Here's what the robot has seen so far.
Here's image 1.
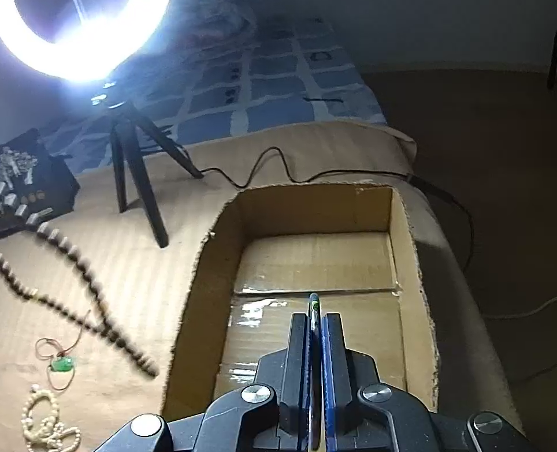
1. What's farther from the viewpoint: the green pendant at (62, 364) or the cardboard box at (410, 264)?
For the green pendant at (62, 364) versus the cardboard box at (410, 264), the deeper object is the green pendant.
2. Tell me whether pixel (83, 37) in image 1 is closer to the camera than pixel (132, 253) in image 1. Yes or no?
yes
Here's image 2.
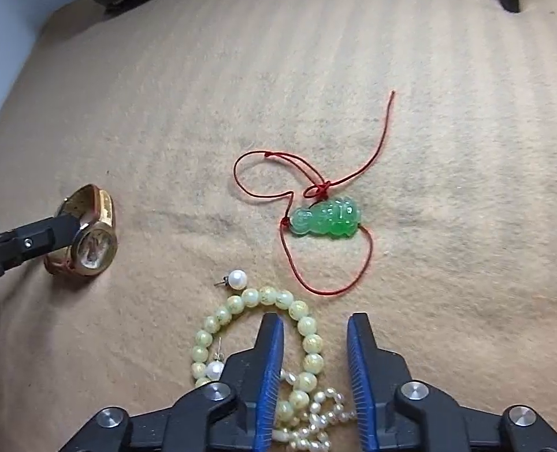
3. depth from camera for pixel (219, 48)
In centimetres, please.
From the lens, pixel (219, 48) is about 23.1 cm away.
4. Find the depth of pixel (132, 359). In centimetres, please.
The photo places pixel (132, 359) at a depth of 16.3 cm.
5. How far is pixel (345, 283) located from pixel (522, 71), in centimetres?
Pixel (345, 283) and pixel (522, 71) are 14.3 cm apart.
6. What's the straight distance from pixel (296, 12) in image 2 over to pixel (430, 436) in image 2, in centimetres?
The actual distance between pixel (296, 12) in image 2 and pixel (430, 436) in image 2 is close to 25.1 cm.
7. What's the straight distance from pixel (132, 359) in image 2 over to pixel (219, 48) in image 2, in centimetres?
The distance of pixel (132, 359) in image 2 from pixel (219, 48) in image 2 is about 20.8 cm.
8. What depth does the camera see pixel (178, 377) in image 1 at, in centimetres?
As far as I can tell, pixel (178, 377) in image 1 is 23.3 cm from the camera.
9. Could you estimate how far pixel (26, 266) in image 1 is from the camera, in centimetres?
In camera coordinates, pixel (26, 266) in image 1 has a depth of 44.6 cm.
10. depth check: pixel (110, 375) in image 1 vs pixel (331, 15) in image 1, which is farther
Of pixel (110, 375) in image 1 and pixel (331, 15) in image 1, the one with the larger depth is pixel (331, 15) in image 1.
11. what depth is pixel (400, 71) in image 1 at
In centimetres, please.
Relative to the camera, pixel (400, 71) in image 1 sits at a depth of 150.2 cm.
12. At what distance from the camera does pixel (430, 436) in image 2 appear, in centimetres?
In camera coordinates, pixel (430, 436) in image 2 has a depth of 5.8 cm.
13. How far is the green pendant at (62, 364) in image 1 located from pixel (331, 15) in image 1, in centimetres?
The real-world distance between the green pendant at (62, 364) in image 1 and pixel (331, 15) in image 1 is approximately 153.9 cm.
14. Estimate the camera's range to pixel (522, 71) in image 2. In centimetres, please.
Along the camera's viewing axis, pixel (522, 71) in image 2 is 14.0 cm out.
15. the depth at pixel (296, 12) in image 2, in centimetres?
As far as I can tell, pixel (296, 12) in image 2 is 21.7 cm from the camera.
